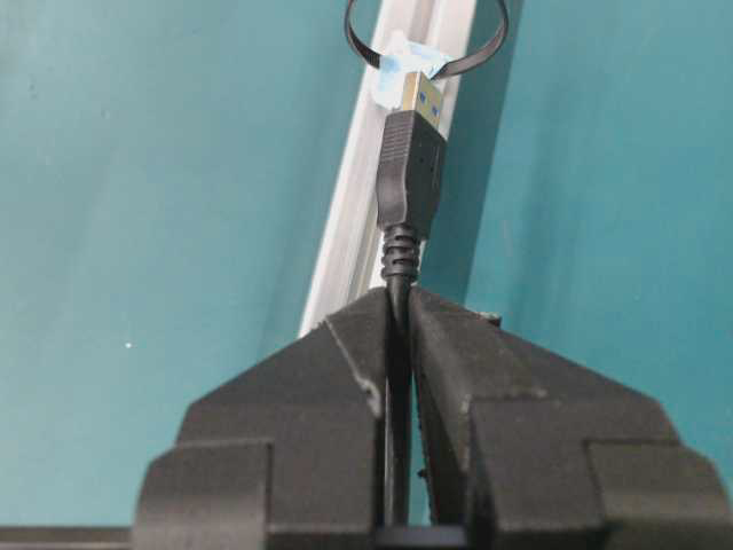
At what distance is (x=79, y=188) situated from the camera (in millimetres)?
234

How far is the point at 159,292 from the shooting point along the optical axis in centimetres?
23.0

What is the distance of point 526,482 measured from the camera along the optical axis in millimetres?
80

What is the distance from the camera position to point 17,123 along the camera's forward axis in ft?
0.78

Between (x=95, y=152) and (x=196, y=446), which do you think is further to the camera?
(x=95, y=152)

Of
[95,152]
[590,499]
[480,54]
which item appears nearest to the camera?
[590,499]

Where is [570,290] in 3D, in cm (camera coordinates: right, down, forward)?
(7.0, 0.2, 24.9)

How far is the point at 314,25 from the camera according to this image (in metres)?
0.26

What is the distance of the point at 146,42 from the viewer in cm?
24.9

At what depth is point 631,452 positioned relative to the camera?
80 mm

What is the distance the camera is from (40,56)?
243 millimetres

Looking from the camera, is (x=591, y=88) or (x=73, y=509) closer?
(x=73, y=509)

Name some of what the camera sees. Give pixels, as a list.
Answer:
- wire [404,183]

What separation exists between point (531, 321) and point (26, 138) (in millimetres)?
172

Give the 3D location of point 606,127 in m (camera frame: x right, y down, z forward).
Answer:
(0.087, -0.056, 0.265)

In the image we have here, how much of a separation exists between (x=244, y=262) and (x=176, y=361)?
3.7 cm

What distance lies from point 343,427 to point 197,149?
178 millimetres

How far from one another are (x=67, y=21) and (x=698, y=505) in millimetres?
242
